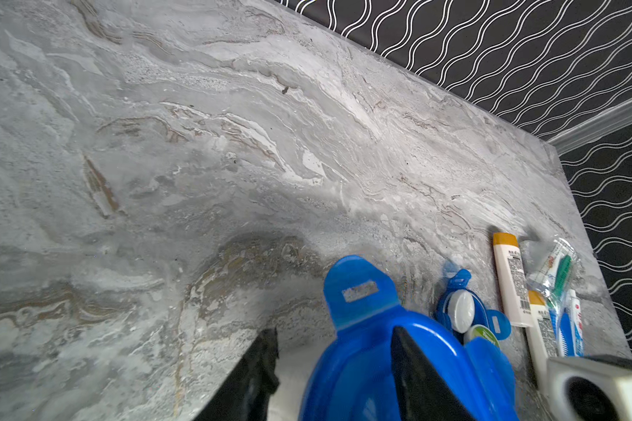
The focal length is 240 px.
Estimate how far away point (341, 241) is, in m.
0.24
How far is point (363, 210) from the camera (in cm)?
26.6
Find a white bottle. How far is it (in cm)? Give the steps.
Pixel: (507, 254)
Opposite edges: (499, 282), (525, 277)
Apparent span = √((525 − 499)² + (282 − 277)²) = 26 px
Physical span ≈ 3.6 cm
Distance from the camera = focal length × physical span / apparent span = 240 × 3.6 / 26 = 33.2 cm
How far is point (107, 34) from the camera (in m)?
0.20
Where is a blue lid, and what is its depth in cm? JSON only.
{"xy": [350, 399], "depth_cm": 9.0}
